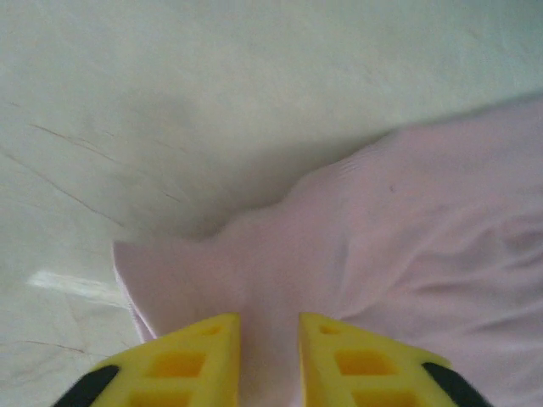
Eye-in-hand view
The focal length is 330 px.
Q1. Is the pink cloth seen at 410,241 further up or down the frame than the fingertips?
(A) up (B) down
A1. A

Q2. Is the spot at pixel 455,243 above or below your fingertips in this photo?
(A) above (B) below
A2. A

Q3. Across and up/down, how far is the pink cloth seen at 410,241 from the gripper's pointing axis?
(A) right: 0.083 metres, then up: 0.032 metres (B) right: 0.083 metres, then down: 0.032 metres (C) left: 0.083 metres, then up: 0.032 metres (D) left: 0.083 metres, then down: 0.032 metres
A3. B

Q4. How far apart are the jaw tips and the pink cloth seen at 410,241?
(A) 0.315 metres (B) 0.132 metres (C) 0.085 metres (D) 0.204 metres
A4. B

